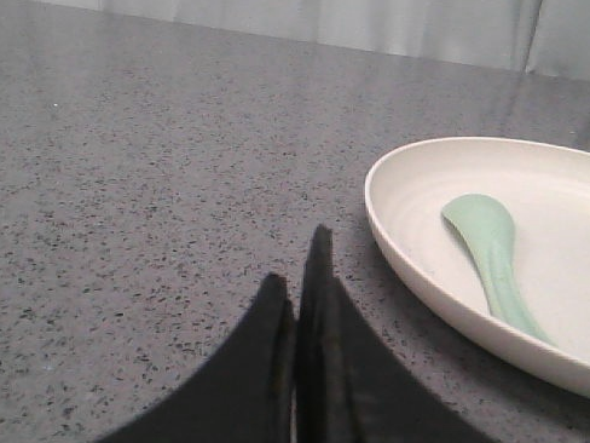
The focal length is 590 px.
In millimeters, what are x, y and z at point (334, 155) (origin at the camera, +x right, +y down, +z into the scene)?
(27, -46, 408)

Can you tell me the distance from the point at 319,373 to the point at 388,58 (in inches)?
25.54

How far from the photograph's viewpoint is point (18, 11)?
676 mm

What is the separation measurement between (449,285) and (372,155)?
0.16 metres

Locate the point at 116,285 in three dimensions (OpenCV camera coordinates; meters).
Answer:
(-0.075, 0.026, 0.253)

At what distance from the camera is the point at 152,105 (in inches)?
17.79

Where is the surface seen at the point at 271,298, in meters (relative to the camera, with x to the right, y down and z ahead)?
(-0.004, 0.014, 0.112)

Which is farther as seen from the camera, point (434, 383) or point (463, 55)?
point (463, 55)

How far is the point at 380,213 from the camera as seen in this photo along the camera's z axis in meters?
0.30

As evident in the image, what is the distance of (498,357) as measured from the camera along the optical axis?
22.7 centimetres

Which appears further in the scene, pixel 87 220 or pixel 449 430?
pixel 87 220

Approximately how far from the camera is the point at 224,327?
0.24 meters

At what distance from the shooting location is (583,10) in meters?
0.68

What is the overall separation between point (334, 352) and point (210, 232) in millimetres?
214

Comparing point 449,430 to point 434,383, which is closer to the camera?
point 449,430

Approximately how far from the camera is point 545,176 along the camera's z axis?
38.1 centimetres

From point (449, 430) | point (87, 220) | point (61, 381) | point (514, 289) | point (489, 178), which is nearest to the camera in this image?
point (449, 430)

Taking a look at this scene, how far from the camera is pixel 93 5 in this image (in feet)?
2.38

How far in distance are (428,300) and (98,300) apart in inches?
5.22

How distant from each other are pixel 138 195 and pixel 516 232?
0.21 meters

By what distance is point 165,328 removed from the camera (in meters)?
0.23

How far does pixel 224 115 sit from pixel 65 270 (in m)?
0.22

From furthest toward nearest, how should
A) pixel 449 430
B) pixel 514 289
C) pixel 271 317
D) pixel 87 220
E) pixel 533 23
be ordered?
pixel 533 23
pixel 87 220
pixel 514 289
pixel 271 317
pixel 449 430
